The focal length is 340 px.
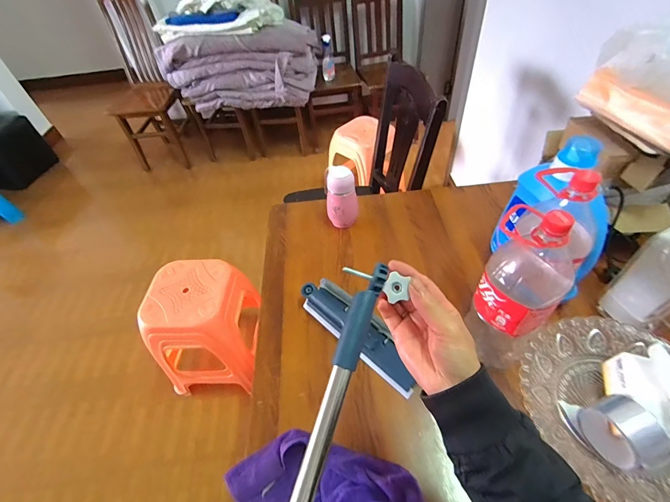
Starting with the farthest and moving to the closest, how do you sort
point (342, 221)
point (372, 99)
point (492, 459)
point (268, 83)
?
1. point (372, 99)
2. point (268, 83)
3. point (342, 221)
4. point (492, 459)

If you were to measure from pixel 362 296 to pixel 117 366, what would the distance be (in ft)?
5.355

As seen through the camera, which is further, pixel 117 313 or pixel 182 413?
pixel 117 313

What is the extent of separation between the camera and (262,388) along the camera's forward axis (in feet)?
2.021

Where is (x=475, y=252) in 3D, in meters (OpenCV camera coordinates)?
(0.332, 0.005, 0.797)

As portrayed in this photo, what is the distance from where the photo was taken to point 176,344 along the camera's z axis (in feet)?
3.665

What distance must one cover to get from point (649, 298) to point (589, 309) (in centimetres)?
12.0

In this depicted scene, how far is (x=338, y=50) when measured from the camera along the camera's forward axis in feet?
8.384

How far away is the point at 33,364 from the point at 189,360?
0.799 m

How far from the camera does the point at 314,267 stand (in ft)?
2.606

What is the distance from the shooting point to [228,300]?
1.131 meters

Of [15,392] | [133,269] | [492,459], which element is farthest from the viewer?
[133,269]

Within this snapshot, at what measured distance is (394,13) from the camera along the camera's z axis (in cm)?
241.1

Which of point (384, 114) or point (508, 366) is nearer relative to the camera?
point (508, 366)

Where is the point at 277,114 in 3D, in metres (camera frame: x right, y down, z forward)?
(-0.403, -0.948, 2.373)

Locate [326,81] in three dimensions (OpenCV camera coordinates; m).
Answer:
(-0.057, -1.187, 2.394)

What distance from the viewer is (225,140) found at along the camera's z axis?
2637 millimetres

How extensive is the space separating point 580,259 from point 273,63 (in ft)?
6.649

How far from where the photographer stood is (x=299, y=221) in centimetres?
92.2

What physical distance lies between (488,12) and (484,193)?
1.062 meters

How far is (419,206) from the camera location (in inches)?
36.22

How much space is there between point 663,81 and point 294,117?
2.063 m

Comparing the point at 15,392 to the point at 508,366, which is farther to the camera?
the point at 15,392
